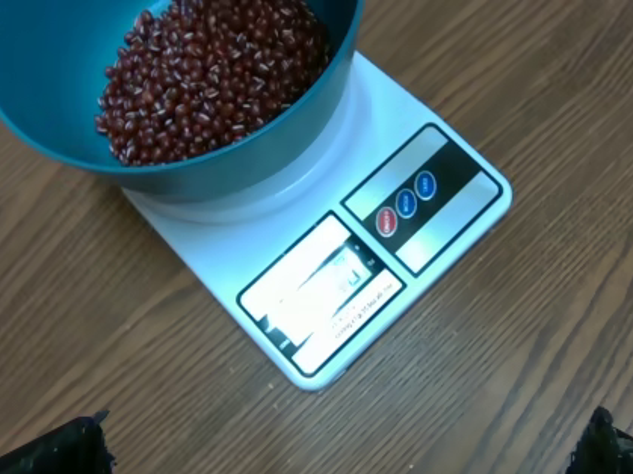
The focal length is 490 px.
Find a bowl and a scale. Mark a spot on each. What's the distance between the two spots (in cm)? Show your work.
Bowl: at (47, 40), depth ≈ 23.3 cm
Scale: at (322, 248), depth ≈ 25.1 cm
Gap in the image plane ≈ 16.5 cm
Depth gap = 25.1 − 23.3 = 1.8 cm
Straight-line distance = √(gap in the image plane² + depth gap²) = √(16.5² + 1.8²) = 16.6 cm
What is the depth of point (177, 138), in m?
0.242
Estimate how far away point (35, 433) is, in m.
0.256
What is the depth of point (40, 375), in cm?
26.5
